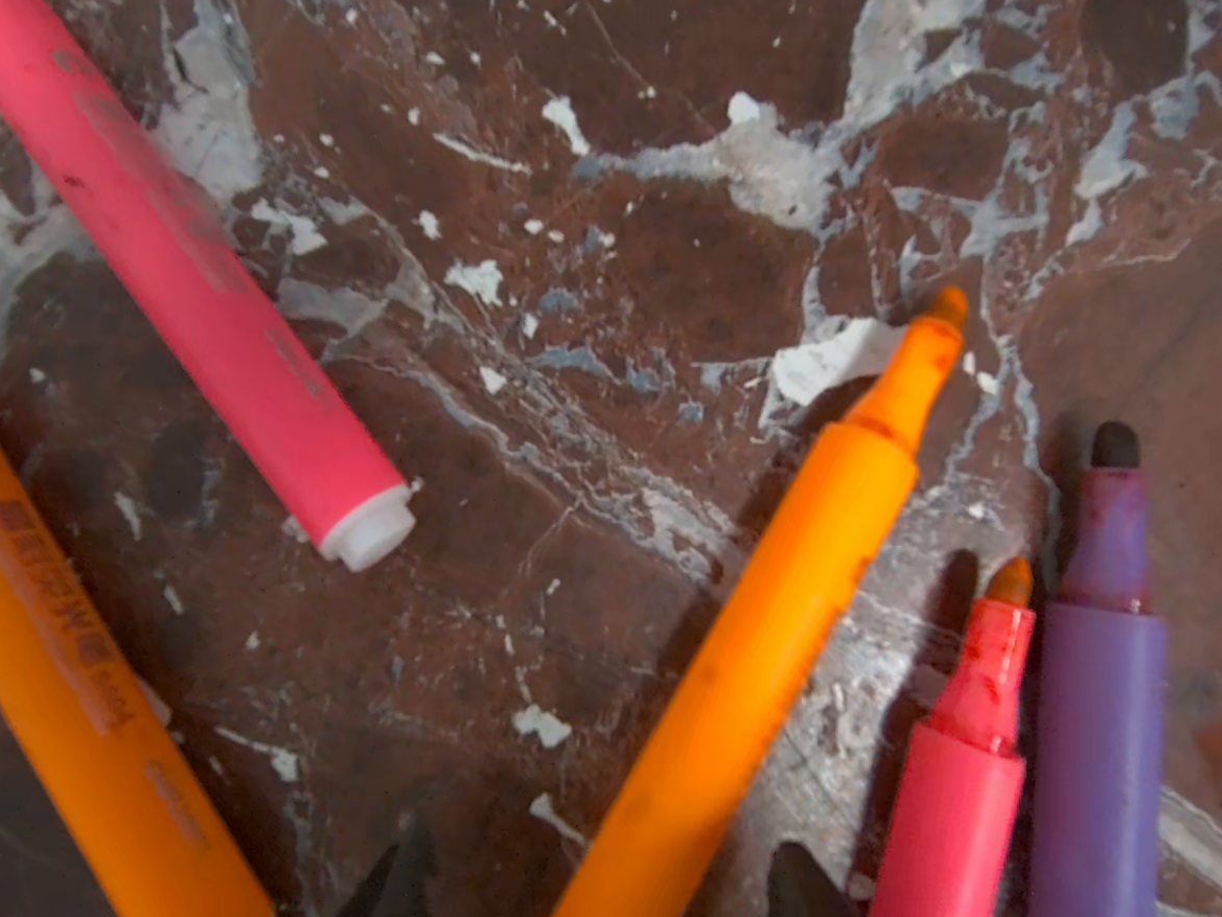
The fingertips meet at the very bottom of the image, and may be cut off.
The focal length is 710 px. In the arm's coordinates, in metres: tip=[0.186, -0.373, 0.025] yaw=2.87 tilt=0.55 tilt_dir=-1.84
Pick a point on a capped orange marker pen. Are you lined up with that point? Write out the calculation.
Capped orange marker pen: at (32, 640)
Going straight down, the gripper lands at: (592, 882)
Offset right in the picture ≈ -0.079 m
Offset up in the picture ≈ 0.031 m
Picture right, in the arm's axes = (cos(yaw), sin(yaw)) = (cos(2.87), sin(2.87)) = (-0.963, 0.268)
Picture up, in the arm's axes = (-sin(yaw), cos(yaw)) = (-0.268, -0.963)
Move = offset right × picture right + offset up × picture up = -0.079 × (-0.963, 0.268) + 0.031 × (-0.268, -0.963) = (0.068, -0.051) m
New position = tip + move = (0.186, -0.373) + (0.068, -0.051) = (0.254, -0.424) m
Length of the move = √(0.068² + (-0.051)²) = 0.085 m
Lined up (within 0.02 m)? 0.085 ≥ 0.02, so no
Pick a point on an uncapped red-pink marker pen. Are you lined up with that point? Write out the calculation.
Uncapped red-pink marker pen: at (958, 812)
Going straight down, the gripper lands at: (592, 882)
Offset right in the picture ≈ 0.051 m
Offset up in the picture ≈ 0.007 m
Picture right, in the arm's axes = (cos(yaw), sin(yaw)) = (cos(2.87), sin(2.87)) = (-0.963, 0.268)
Picture up, in the arm's axes = (-sin(yaw), cos(yaw)) = (-0.268, -0.963)
Move = offset right × picture right + offset up × picture up = 0.051 × (-0.963, 0.268) + 0.007 × (-0.268, -0.963) = (-0.051, 0.007) m
New position = tip + move = (0.186, -0.373) + (-0.051, 0.007) = (0.135, -0.366) m
Length of the move = √((-0.051)² + 0.007²) = 0.051 m
Lined up (within 0.02 m)? 0.051 ≥ 0.02, so no
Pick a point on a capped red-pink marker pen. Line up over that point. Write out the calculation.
Capped red-pink marker pen: at (162, 229)
Going straight down, the gripper lands at: (592, 882)
Offset right in the picture ≈ -0.061 m
Offset up in the picture ≈ 0.086 m
Picture right, in the arm's axes = (cos(yaw), sin(yaw)) = (cos(2.87), sin(2.87)) = (-0.963, 0.268)
Picture up, in the arm's axes = (-sin(yaw), cos(yaw)) = (-0.268, -0.963)
Move = offset right × picture right + offset up × picture up = -0.061 × (-0.963, 0.268) + 0.086 × (-0.268, -0.963) = (0.036, -0.099) m
New position = tip + move = (0.186, -0.373) + (0.036, -0.099) = (0.222, -0.472) m
Length of the move = √(0.036² + (-0.099)²) = 0.105 m
Lined up before moving (within 0.02 m)? 0.105 ≥ 0.02, so no
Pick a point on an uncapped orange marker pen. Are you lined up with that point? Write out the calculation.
Uncapped orange marker pen: at (746, 640)
Going straight down, the gripper lands at: (592, 882)
Offset right in the picture ≈ 0.022 m
Offset up in the picture ≈ 0.030 m
Picture right, in the arm's axes = (cos(yaw), sin(yaw)) = (cos(2.87), sin(2.87)) = (-0.963, 0.268)
Picture up, in the arm's axes = (-sin(yaw), cos(yaw)) = (-0.268, -0.963)
Move = offset right × picture right + offset up × picture up = 0.022 × (-0.963, 0.268) + 0.030 × (-0.268, -0.963) = (-0.029, -0.023) m
New position = tip + move = (0.186, -0.373) + (-0.029, -0.023) = (0.157, -0.396) m
Length of the move = √((-0.029)² + (-0.023)²) = 0.037 m
Lined up (within 0.02 m)? 0.037 ≥ 0.02, so no
